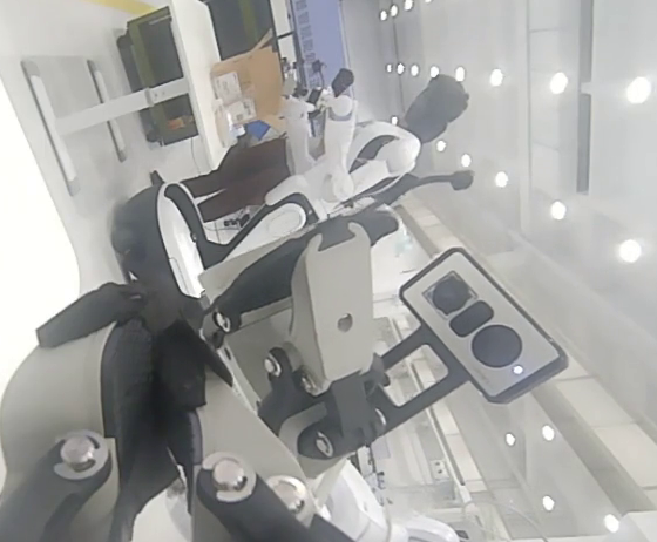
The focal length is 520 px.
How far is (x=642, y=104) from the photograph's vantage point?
6659 mm

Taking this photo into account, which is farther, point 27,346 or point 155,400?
point 27,346

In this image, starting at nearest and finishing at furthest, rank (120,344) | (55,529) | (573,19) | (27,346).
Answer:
1. (55,529)
2. (120,344)
3. (27,346)
4. (573,19)

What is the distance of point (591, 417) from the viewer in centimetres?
700.4

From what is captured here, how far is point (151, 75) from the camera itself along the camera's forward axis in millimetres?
2788

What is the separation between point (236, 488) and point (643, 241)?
742.3cm

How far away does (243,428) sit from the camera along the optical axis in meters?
0.10

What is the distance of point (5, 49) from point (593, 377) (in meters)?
7.37

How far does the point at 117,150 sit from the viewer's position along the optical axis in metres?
2.56

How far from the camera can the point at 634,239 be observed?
6910 mm

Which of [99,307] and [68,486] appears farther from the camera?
[99,307]

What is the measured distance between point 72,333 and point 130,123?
9.783ft

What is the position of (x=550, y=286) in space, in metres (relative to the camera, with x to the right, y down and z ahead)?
(2.537, 0.290, 7.716)

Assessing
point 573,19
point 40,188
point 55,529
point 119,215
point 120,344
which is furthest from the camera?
point 573,19

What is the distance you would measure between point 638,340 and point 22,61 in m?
6.96

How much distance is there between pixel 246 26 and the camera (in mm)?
2843

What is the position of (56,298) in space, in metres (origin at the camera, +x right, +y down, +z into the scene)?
(-0.267, 0.024, 0.465)

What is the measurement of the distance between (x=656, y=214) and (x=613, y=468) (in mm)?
2698

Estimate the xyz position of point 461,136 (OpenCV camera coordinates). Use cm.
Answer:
(152.0, -168.1, 805.3)

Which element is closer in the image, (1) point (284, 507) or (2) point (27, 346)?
(1) point (284, 507)

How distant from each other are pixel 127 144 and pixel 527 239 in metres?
6.27

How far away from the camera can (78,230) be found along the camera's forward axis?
6.268ft

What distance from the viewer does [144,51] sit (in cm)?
274.6
